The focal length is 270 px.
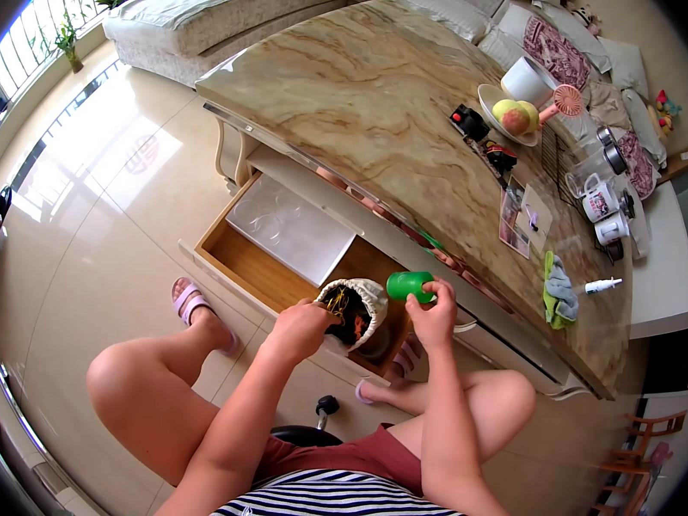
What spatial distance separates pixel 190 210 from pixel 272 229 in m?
0.348

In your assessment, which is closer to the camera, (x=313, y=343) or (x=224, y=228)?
(x=313, y=343)

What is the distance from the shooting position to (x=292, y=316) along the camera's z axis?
1.207ft

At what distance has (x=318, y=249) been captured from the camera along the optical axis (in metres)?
0.610

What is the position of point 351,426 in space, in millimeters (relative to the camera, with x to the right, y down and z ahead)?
(22, 507, 682)

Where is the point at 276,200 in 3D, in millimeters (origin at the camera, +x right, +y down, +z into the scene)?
(-151, -129, 574)

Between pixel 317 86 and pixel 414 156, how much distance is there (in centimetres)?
19.7

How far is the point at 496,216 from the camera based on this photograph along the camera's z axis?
15.08 inches

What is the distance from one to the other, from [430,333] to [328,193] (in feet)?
1.125

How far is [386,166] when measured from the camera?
0.354 m

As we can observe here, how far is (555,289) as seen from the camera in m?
0.345

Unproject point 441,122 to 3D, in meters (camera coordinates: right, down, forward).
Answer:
(0.174, -0.244, 0.409)

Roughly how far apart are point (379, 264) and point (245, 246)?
0.313 metres

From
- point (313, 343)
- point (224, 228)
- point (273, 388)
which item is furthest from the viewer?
point (224, 228)

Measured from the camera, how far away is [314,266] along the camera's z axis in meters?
0.604

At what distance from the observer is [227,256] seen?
56.7 centimetres

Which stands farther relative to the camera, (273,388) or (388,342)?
(388,342)

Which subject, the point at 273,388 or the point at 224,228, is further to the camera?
the point at 224,228

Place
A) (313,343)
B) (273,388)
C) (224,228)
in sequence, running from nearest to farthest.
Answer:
(273,388) < (313,343) < (224,228)

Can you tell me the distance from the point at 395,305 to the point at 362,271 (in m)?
0.112

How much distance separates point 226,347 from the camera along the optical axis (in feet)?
2.014

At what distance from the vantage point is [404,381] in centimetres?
59.3

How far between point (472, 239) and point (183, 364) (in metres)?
0.483
